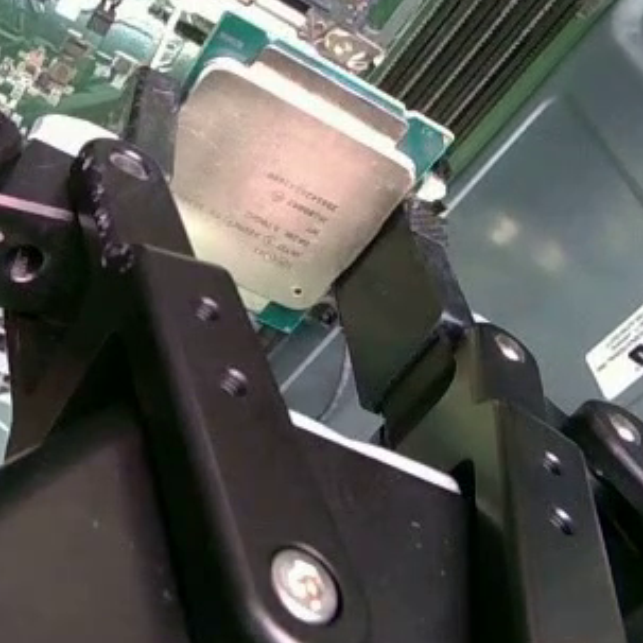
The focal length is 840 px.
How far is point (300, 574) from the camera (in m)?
0.06
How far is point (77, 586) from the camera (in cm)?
6.2
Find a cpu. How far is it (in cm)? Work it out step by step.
Pixel: (289, 196)
Edges: (176, 114), (374, 234)
Span in pixels = sqrt((374 - 176)^2 + (234 - 114)^2) = 232 px
Real span ≈ 4.2 cm
Distance = focal length * real span / span in pixels = 840 * 4.2 / 232 = 15.2 cm
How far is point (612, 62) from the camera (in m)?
0.26
